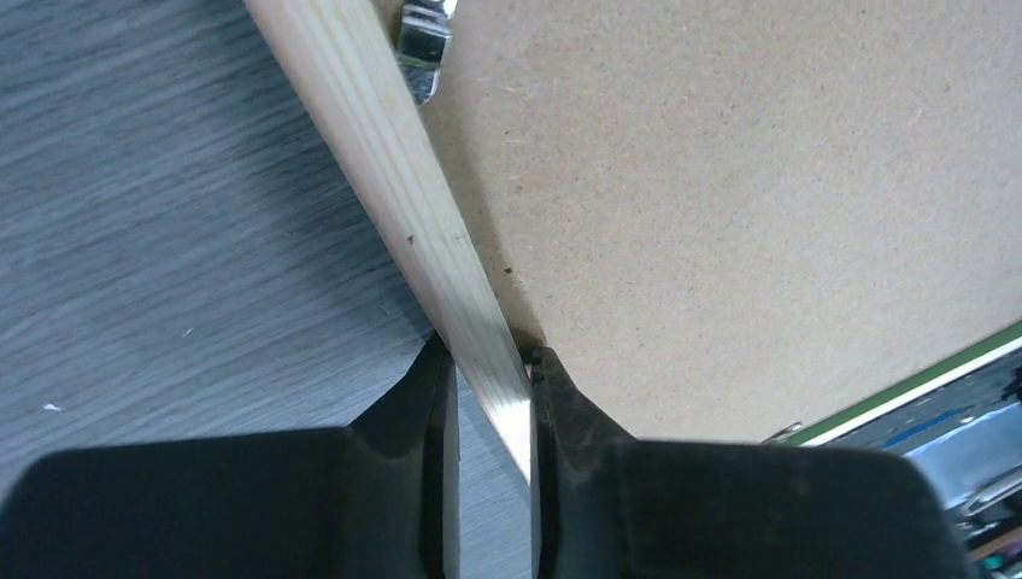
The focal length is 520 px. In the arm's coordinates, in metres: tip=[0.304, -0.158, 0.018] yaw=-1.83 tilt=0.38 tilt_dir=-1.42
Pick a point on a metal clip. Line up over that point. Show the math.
Metal clip: pixel (423, 36)
Where the gripper would land: (499, 354)
Error right in the image ≈ -0.012 m
Error up in the image ≈ 0.086 m
Image right, in the arm's axes = (cos(yaw), sin(yaw)) = (cos(-1.83), sin(-1.83)) = (-0.256, -0.967)
Image up, in the arm's axes = (-sin(yaw), cos(yaw)) = (0.967, -0.256)
Move = error right × image right + error up × image up = -0.012 × (-0.256, -0.967) + 0.086 × (0.967, -0.256) = (0.086, -0.010) m
Target = tip + move = (0.304, -0.158) + (0.086, -0.010) = (0.390, -0.168) m
Distance to move = √(0.086² + (-0.010)²) = 0.087 m
Already lined up (within 0.02 m)? 0.087 ≥ 0.02, so no
